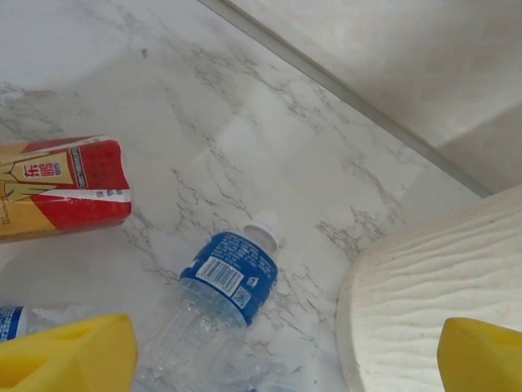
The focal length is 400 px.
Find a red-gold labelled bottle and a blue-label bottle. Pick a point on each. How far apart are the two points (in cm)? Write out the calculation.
Red-gold labelled bottle: pixel (47, 189), depth ≈ 23.2 cm
Blue-label bottle: pixel (226, 274), depth ≈ 27.5 cm
Difference in the image plane ≈ 11.5 cm
Depth difference = 27.5 − 23.2 = 4.3 cm
Total distance = √(difference in the image plane² + depth difference²) = √(11.5² + 4.3²) = 12.3 cm
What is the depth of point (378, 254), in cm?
38.6
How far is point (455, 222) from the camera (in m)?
0.316
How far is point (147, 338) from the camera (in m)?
0.292
